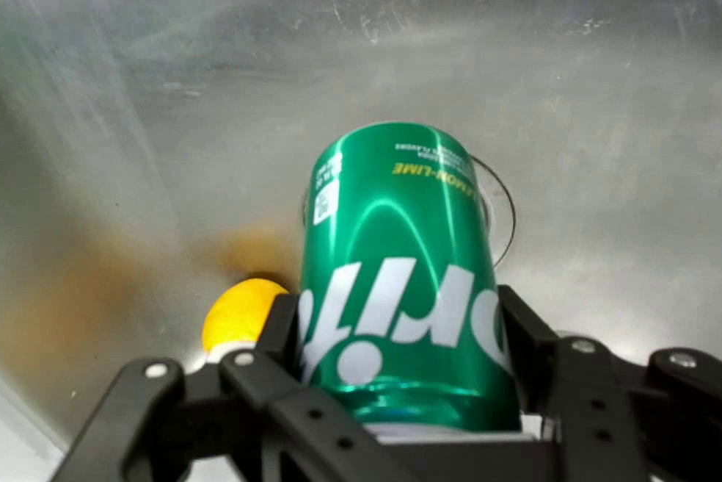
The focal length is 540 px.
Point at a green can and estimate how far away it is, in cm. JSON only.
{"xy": [396, 220], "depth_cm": 13.3}
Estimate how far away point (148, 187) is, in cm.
29.0
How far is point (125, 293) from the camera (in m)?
0.318
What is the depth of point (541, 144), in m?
0.229
